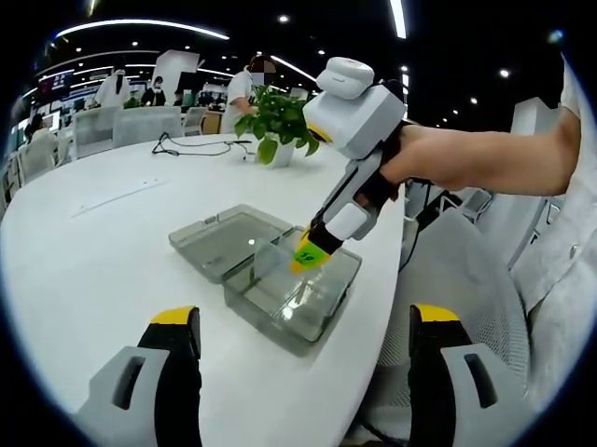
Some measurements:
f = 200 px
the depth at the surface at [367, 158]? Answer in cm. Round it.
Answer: 13 centimetres.
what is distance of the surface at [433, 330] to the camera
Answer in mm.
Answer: 69 millimetres.
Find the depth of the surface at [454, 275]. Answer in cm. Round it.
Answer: 22 centimetres.
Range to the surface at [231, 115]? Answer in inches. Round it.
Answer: 54 inches.
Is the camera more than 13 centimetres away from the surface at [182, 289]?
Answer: Yes.
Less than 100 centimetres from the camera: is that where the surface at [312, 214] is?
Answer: Yes.
